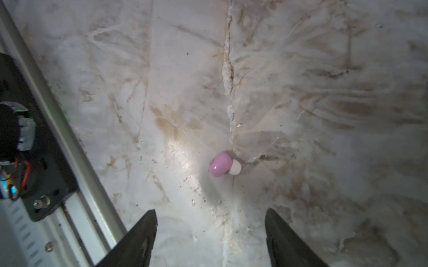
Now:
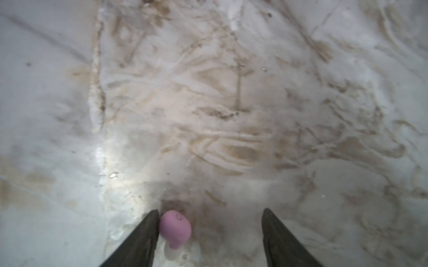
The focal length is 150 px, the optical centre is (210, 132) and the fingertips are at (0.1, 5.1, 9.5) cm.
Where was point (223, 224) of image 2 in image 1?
[332, 172]
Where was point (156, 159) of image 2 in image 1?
[271, 113]
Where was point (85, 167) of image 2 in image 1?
[220, 119]
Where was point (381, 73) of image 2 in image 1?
out of view
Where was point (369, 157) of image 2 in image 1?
out of view
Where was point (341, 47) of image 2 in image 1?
out of view
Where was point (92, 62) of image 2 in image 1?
[224, 46]
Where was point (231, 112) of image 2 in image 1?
[341, 71]
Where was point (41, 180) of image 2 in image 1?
[194, 127]
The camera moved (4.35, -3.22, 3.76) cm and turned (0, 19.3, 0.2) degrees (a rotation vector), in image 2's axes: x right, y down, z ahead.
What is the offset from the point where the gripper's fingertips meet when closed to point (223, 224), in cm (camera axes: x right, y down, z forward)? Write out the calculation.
Match in image 1: (332, 172)
Lens distortion: small
Corrected for the turn = (332, 172) rotated by (0, -19.3, -0.2) degrees = (264, 165)
Parallax in y = 165 − 224 = -59 px
Pixels from centre = 165 − 132 = 33 px
Depth = (focal length × move down − pixels from centre × move ahead) ÷ parallax = (150 × (-3.22) − 33 × 3.76) ÷ (-59) = (-483 − 124.08) ÷ (-59) = -607.08 ÷ (-59) = 10.3 cm
Right of the camera ≈ 0.9 cm
Down from the camera ≈ 5.9 cm
From the fingertips = (right, down, depth) − fingertips = (0.9, 5.9, 10.3) − (0.1, 5.1, 9.5) = (0.8, 0.8, 0.8) cm
Would the fingertips close on that exact spot? maybe
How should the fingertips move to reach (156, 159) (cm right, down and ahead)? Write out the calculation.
Match in image 1: (271, 113)
Lens distortion: small
Corrected for the turn = (271, 113) rotated by (0, -19.3, -0.2) degrees = (217, 114)
Parallax in x = 217 − 156 = 61 px
Pixels from centre = 217 − 210 = 7 px
Depth = (focal length × move right − pixels from centre × move ahead) ÷ parallax = (150 × 4.35 − 7 × 3.76) ÷ 61 = (652.5 − 26.32) ÷ 61 = 626.18 ÷ 61 = 10.3 cm
Right of the camera ≈ -3.7 cm
Down from the camera ≈ 1.7 cm
From the fingertips = (right, down, depth) − fingertips = (-3.7, 1.7, 10.3) − (0.1, 5.1, 9.5) = (-3.8, -3.4, 0.8) cm
Would the fingertips close on that exact spot? no
